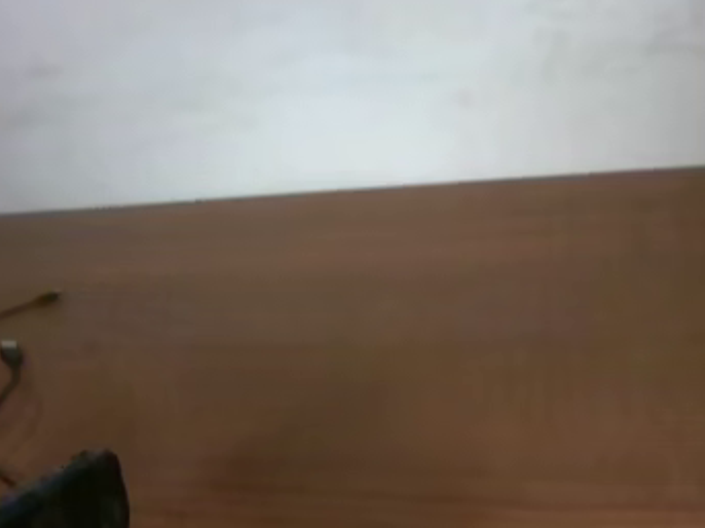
**Question:** Let me know the depth of point (220, 38). (Unit: centimeters) Return JSON.
**Answer:** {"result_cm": 70.2}

**Question:** Which one is farther, camera-wise: point (87, 120) or point (229, 401)? Return JSON.
**Answer:** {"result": "point (87, 120)"}

**Question:** distance point (66, 354) and point (578, 494)
(Unit: centimeters) Return JSON.
**Answer:** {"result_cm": 45.4}

**Question:** Measure the straight-line distance from point (292, 401) to point (650, 379). (Unit: centimeters) Return JSON.
**Answer:** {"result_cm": 26.3}

